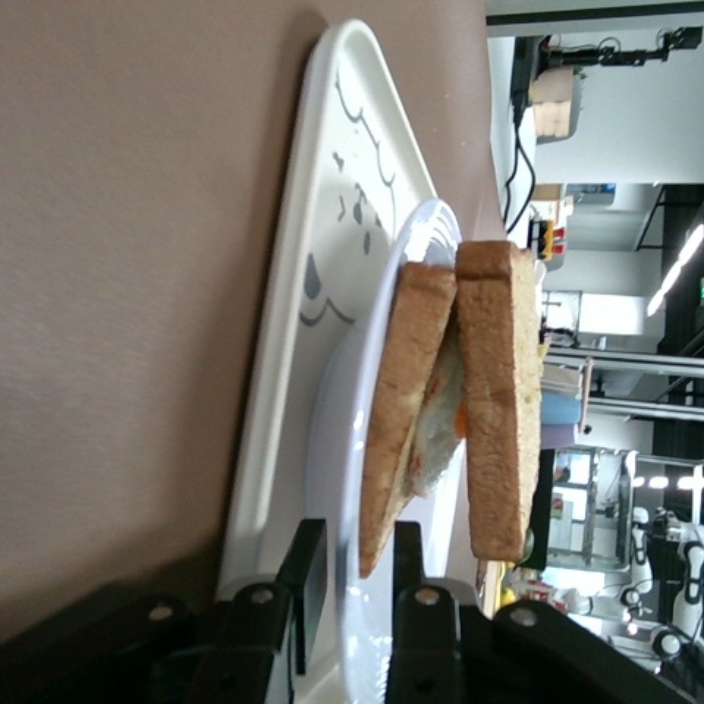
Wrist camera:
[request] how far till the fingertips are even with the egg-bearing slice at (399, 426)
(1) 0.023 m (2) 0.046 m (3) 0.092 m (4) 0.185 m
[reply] (1) 0.023 m
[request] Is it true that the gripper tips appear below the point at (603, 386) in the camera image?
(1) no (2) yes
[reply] (2) yes
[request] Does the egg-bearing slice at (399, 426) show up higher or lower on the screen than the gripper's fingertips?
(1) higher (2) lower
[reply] (1) higher
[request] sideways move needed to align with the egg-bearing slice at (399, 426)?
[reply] right: 0.011 m
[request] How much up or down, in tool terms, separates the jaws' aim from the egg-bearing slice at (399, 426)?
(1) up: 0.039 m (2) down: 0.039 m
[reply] (1) up: 0.039 m
